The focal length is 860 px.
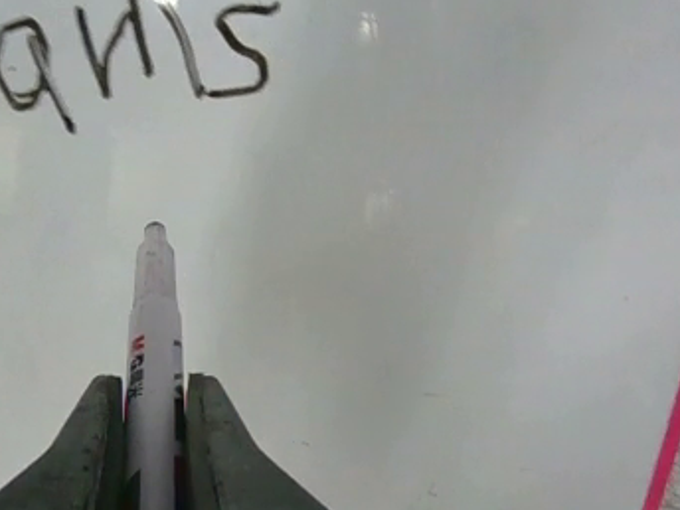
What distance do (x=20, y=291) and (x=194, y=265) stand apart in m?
0.069

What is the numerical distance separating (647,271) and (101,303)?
0.611 ft

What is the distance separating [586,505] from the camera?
35.8 cm

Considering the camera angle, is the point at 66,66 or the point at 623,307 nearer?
the point at 66,66

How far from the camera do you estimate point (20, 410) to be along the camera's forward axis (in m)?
0.339

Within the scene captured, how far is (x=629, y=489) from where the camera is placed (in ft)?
1.157

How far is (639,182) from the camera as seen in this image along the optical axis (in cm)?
28.6

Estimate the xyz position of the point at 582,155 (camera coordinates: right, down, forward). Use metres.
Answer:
(0.071, -0.030, 0.281)

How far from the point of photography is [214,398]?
0.128 meters

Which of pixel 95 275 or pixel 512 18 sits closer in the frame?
pixel 512 18

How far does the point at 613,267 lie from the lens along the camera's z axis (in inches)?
11.87

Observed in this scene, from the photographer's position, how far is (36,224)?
293 mm

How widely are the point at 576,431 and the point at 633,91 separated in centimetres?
13.1

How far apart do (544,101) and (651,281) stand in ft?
0.246

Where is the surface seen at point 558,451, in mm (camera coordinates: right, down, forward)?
(80, 75, 344)

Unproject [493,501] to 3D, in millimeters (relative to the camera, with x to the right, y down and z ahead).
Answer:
(59, 99, 358)

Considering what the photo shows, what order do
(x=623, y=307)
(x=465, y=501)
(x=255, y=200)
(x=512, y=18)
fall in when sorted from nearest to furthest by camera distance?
(x=512, y=18) → (x=255, y=200) → (x=623, y=307) → (x=465, y=501)

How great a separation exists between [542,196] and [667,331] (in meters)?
0.069

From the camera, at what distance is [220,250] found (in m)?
0.298

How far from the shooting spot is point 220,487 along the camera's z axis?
0.305 ft

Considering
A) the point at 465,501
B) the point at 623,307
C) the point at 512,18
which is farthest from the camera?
the point at 465,501

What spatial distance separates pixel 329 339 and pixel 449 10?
0.397 ft
